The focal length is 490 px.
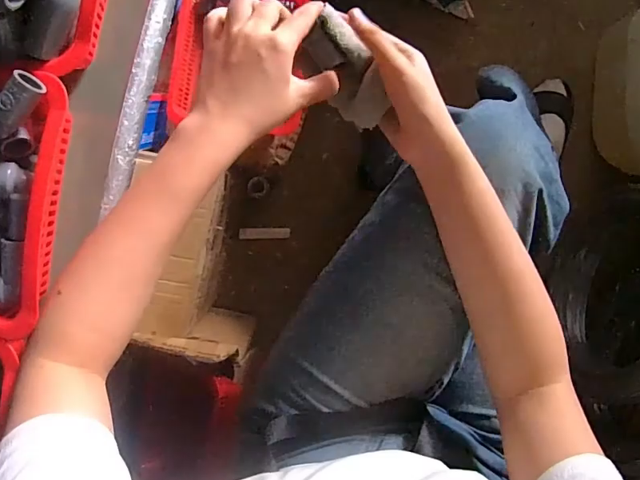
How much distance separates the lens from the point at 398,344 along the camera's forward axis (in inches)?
17.62

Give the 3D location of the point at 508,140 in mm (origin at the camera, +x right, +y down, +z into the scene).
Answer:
(171, -85, 410)

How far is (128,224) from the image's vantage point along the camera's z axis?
330 millimetres

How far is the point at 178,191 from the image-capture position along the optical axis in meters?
0.345

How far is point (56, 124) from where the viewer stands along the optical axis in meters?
0.299

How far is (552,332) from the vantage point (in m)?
0.370

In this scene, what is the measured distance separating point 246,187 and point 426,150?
698 mm

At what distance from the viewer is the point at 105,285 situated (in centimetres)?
32.1

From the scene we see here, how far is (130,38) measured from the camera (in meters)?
0.360

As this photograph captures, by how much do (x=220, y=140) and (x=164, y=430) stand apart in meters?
0.602

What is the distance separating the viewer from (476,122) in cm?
43.5

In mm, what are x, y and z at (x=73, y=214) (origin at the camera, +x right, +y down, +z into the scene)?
(-198, -22, 363)

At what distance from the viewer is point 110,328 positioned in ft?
1.081

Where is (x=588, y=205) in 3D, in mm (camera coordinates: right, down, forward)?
(693, -87, 1114)
